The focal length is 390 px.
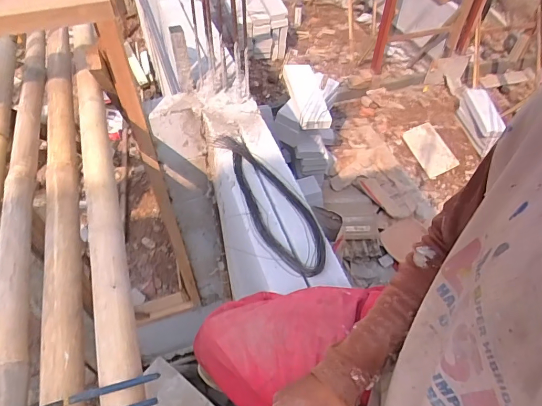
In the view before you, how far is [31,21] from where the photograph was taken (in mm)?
833

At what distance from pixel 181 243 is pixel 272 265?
91.2 cm

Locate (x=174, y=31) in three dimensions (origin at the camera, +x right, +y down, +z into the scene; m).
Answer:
(-0.261, -0.464, 1.054)

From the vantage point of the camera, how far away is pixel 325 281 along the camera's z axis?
0.775 m

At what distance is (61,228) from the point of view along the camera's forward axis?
2.508ft

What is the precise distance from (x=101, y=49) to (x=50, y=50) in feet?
1.054

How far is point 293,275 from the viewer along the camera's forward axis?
2.585 ft

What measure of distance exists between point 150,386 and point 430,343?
1.945 metres

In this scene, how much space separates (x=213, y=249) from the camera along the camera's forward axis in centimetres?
176.5

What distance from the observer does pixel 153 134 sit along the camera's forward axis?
1.156 metres

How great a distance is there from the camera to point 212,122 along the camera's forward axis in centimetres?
107.2

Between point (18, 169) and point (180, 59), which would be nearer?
point (18, 169)

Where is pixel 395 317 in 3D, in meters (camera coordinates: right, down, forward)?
(0.140, 0.129, 0.437)

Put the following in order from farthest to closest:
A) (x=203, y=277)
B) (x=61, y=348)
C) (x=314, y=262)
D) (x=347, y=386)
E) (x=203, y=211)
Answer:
(x=203, y=277) → (x=203, y=211) → (x=314, y=262) → (x=61, y=348) → (x=347, y=386)

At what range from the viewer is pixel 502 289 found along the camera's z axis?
0.856 feet

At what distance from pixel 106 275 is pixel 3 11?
1.988 feet

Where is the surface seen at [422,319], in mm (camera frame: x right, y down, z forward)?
(152, 117, 391)

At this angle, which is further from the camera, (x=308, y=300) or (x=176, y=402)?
(x=176, y=402)

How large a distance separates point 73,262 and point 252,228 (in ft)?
1.152

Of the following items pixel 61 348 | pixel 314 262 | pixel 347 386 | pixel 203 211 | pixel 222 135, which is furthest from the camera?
pixel 203 211

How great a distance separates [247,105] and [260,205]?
0.366 metres

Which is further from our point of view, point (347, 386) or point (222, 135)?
point (222, 135)

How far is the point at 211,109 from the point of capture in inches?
44.30
